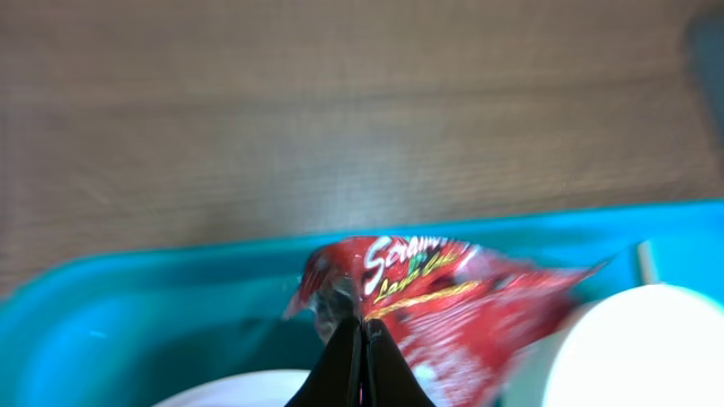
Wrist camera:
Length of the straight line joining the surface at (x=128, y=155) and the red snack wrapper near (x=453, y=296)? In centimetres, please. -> About 16 centimetres
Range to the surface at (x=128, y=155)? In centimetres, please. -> About 17 centimetres
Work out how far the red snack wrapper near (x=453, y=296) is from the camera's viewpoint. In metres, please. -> About 0.15 metres
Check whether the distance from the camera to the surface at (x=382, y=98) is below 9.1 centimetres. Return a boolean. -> False
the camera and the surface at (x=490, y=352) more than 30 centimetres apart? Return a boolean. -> False
